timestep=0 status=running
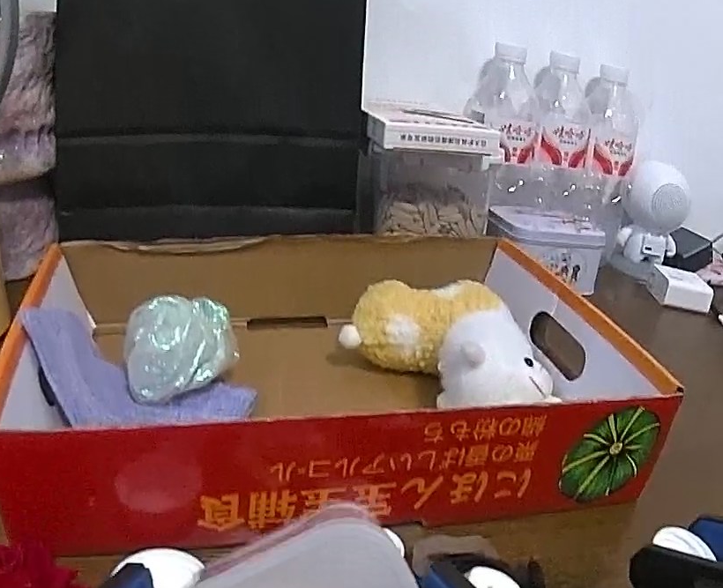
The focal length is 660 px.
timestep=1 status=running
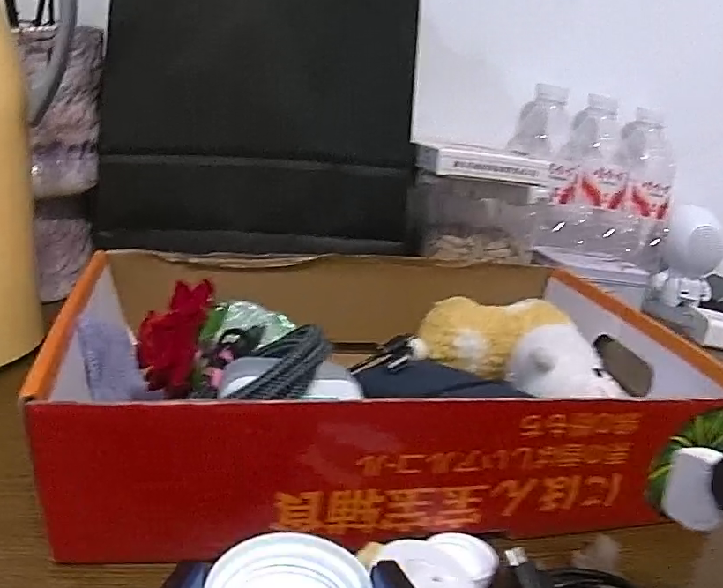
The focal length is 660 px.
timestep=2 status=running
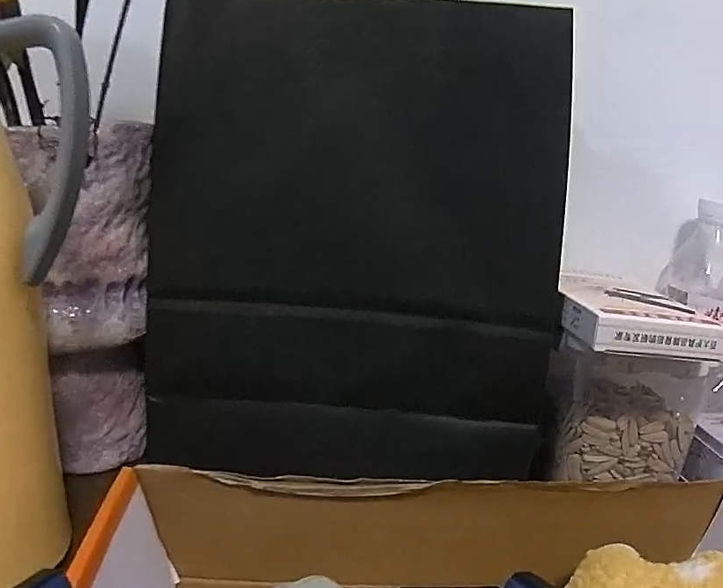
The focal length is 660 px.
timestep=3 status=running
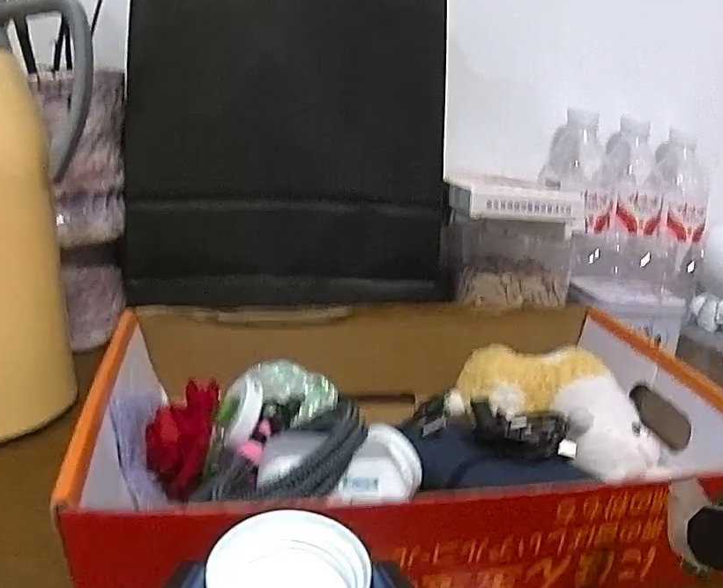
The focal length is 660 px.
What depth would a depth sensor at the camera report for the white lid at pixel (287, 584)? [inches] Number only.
5.4
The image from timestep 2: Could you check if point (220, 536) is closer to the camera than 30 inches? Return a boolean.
true
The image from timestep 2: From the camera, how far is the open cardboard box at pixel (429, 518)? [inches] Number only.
12.0
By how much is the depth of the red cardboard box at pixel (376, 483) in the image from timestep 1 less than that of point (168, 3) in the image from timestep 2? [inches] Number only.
5.5
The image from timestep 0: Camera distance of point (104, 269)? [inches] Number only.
16.9
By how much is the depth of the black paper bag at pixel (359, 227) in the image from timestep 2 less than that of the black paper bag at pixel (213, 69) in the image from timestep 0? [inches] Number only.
4.4
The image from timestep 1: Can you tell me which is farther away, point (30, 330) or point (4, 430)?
point (30, 330)
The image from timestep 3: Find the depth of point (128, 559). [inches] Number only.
7.9
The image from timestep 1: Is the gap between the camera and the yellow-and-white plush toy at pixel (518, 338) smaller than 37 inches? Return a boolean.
true
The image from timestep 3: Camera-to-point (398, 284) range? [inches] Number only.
21.4
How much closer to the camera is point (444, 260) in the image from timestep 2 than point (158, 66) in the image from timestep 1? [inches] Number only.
3.9
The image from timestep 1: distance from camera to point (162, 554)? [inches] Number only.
8.8
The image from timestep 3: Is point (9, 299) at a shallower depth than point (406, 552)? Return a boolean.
false
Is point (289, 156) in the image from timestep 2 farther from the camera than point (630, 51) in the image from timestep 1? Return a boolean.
false
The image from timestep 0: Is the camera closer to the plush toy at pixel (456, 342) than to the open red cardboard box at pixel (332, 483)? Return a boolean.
false
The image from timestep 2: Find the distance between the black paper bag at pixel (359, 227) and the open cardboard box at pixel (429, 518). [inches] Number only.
7.0
